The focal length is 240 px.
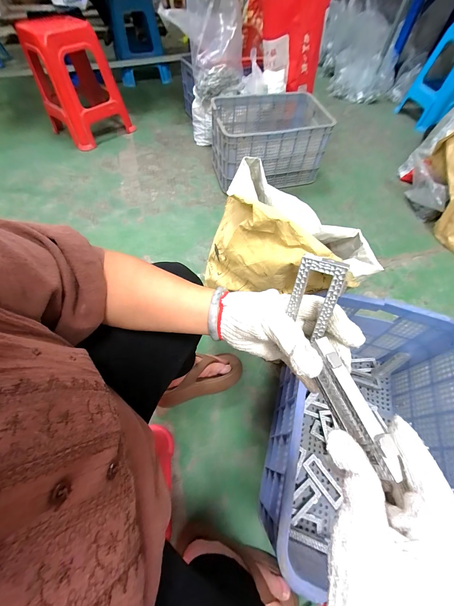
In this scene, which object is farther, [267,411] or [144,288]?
[267,411]

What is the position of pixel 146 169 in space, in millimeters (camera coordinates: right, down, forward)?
(-450, -752, 1346)

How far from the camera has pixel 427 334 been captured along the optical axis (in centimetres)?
59.9

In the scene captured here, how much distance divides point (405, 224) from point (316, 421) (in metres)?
1.049

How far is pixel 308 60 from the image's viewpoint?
49.46 inches

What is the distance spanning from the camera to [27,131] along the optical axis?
151.8 centimetres

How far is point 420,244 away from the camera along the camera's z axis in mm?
1059

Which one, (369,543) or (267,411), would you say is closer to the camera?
(369,543)

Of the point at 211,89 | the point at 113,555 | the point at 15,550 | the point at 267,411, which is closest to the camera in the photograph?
the point at 15,550

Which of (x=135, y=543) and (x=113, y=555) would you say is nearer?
(x=113, y=555)

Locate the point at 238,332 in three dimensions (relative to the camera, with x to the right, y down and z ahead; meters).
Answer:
(0.013, 0.032, 0.260)

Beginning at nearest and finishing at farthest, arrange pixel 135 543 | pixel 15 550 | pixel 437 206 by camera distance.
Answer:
pixel 15 550 < pixel 135 543 < pixel 437 206

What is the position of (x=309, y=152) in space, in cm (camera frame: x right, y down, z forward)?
(39.3, -71.4, 113.7)

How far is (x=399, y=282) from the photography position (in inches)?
37.14

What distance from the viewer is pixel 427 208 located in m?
1.108

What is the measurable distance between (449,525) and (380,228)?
49.17 inches

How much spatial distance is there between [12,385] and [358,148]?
1.863 m

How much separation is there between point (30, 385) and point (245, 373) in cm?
65.0

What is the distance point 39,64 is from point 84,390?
1836mm

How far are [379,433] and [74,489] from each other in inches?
8.70

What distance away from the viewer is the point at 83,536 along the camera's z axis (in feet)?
0.491

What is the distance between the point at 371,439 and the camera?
0.183 m

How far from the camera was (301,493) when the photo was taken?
23.09 inches
